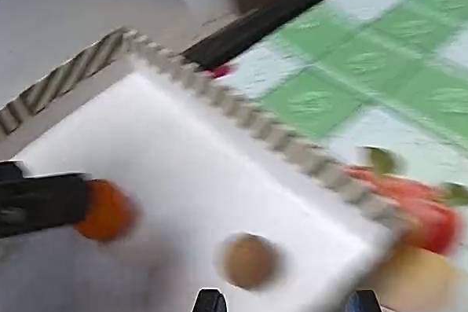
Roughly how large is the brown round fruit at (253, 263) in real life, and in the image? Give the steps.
Physical size: about 2.5 cm
Edges: (222, 253), (278, 271)
Apparent size = sqrt((278 - 222)^2 + (271 - 253)^2) = 59 px
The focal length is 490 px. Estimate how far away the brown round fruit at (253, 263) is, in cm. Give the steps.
Distance = focal length * physical size / apparent size = 490 * 2.5 / 59 = 20.8 cm
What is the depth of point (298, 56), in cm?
32.1
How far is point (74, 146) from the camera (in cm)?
28.3
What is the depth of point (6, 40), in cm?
229.6
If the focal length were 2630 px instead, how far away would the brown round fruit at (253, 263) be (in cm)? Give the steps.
Distance = focal length * physical size / apparent size = 2630 * 2.5 / 59 = 111.4 cm
